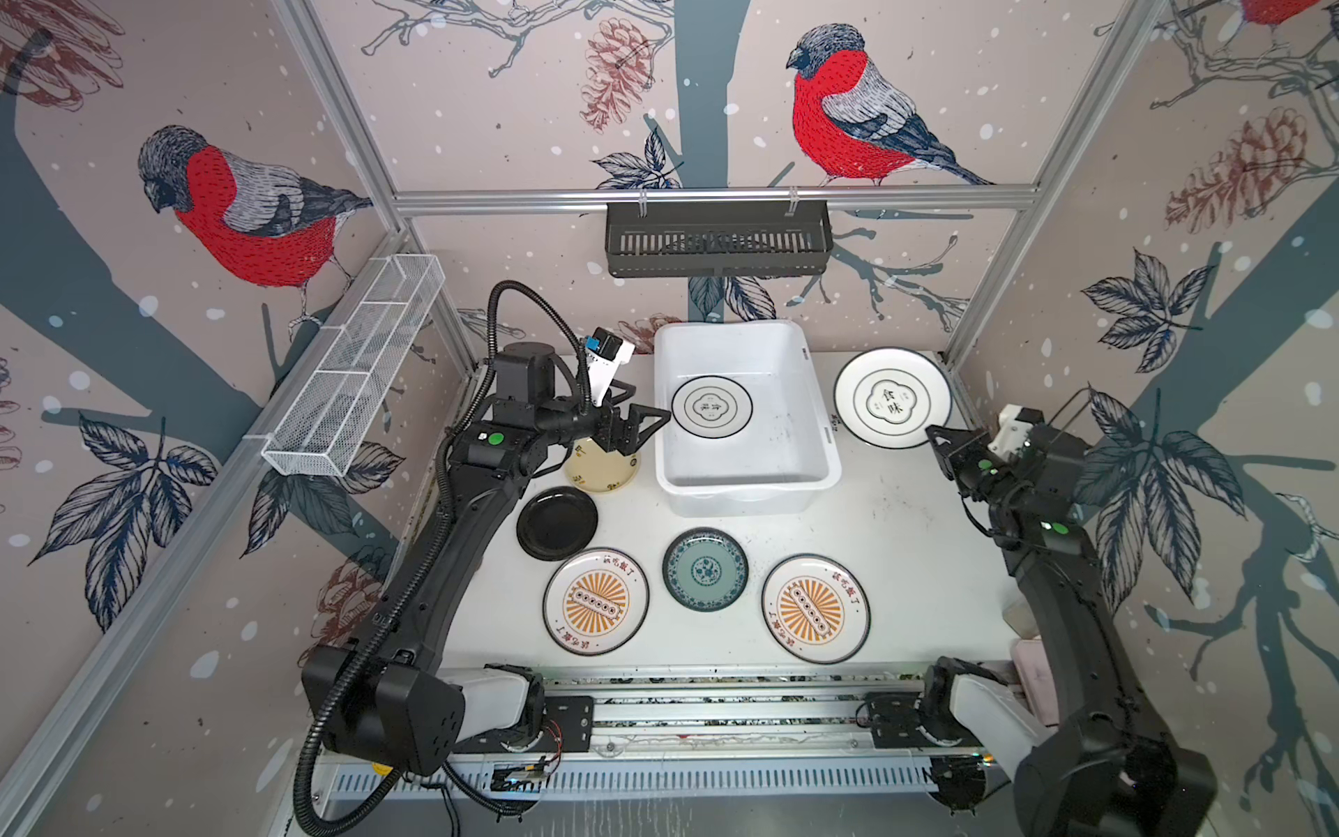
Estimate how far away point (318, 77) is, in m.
0.772
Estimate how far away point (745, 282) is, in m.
1.127
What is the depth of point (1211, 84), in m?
0.639
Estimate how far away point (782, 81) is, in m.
0.830
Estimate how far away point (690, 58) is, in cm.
80.8
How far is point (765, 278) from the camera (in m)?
1.123
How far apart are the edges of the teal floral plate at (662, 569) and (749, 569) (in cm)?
15.2
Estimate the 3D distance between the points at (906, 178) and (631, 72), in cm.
52.4
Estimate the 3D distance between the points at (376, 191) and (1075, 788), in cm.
120.9
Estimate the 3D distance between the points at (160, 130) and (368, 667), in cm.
63.1
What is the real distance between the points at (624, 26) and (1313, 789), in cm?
128.1
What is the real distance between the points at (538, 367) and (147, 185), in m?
0.460
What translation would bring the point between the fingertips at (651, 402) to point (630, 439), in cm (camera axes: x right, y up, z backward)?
-2.0, -4.8, 8.5
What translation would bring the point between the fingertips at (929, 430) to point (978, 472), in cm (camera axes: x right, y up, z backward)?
0.9, -5.0, 11.7
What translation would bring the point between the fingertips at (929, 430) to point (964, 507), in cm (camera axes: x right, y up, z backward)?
-0.4, -9.9, 10.7
